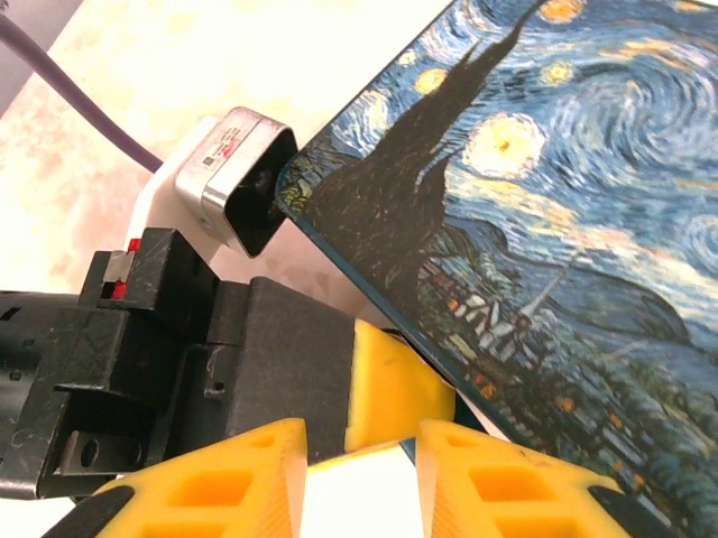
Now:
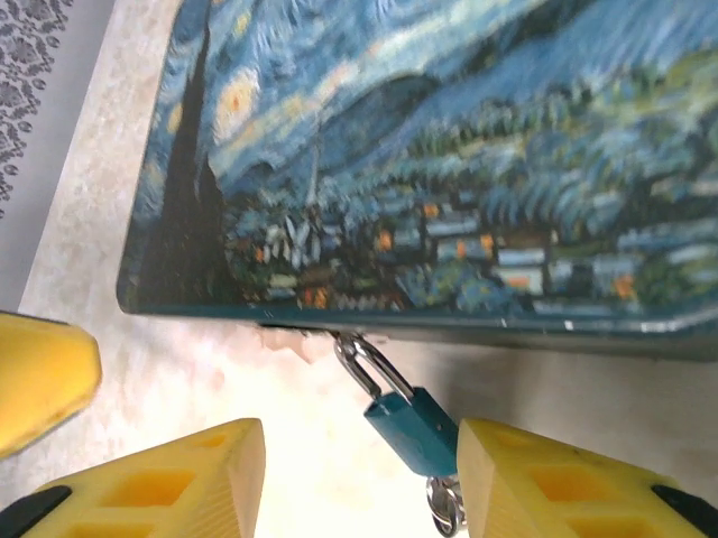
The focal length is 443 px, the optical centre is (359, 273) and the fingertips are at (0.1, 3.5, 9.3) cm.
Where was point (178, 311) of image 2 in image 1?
[341, 265]
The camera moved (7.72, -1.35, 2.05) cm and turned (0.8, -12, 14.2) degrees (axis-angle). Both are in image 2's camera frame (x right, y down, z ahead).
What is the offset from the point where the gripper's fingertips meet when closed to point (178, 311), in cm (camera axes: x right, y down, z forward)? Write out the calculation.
Match in image 1: (341, 265)
Lens distortion: small
Without the rotation = (341, 265) rotated by (-0.8, 12, -14.2) degrees = (433, 264)
Shift in x = 433 - 178 = 255 px
Pixels from centre = 433 - 359 = 74 px
Depth = (focal length * move right - pixels from centre * move ahead) / shift = (443 * 7.72 - 74 * 2.05) / 255 = (3419.96 - 151.7) / 255 = 3268.26 / 255 = 12.8 cm
Right of the camera = (x - centre x) * depth / focal length = (178 - 359) * 12.8 / 443 = -5.2 cm
Down from the camera = (y - centre y) * depth / focal length = (311 - 273) * 12.8 / 443 = 1.1 cm
From the fingertips = (right, down, depth) - fingertips = (-5.2, 1.1, 12.8) - (0.1, 3.5, 9.3) = (-5.3, -2.4, 3.5) cm
Would the fingertips close on that exact spot? no
